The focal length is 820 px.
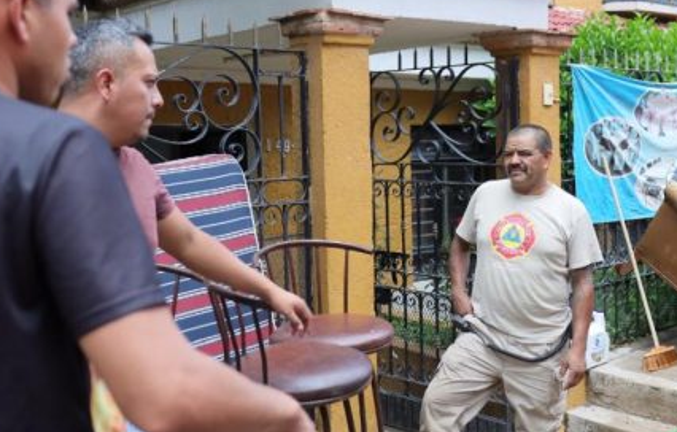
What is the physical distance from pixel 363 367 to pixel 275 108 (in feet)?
21.4

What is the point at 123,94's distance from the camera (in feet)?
7.21

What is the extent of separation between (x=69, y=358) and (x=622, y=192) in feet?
19.8

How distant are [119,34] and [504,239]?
97.2 inches

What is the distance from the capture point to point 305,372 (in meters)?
2.49

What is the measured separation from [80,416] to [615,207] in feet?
19.4

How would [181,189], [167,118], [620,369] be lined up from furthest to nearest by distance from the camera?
[167,118] > [620,369] > [181,189]

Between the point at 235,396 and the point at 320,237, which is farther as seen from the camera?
the point at 320,237

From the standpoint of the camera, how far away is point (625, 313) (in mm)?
6882

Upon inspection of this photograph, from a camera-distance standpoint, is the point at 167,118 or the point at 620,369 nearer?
the point at 620,369

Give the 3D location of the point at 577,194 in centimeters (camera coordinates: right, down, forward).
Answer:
(182, -16, 624)

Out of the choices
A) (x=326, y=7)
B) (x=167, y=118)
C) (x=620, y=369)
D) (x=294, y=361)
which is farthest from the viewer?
(x=167, y=118)

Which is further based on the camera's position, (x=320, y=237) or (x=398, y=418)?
(x=398, y=418)

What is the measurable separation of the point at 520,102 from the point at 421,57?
128 inches

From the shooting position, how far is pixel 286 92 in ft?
25.5

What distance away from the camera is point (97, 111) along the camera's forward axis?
2.19 metres

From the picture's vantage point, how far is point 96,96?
219cm

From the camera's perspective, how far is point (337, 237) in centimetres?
477

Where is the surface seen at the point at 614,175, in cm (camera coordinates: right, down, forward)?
(220, -32, 653)

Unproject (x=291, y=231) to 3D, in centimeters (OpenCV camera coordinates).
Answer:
(-37, 12, 650)

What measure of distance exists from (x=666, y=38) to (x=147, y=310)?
23.6 ft

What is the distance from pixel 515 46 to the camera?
5738mm

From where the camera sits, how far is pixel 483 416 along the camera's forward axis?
19.9 ft
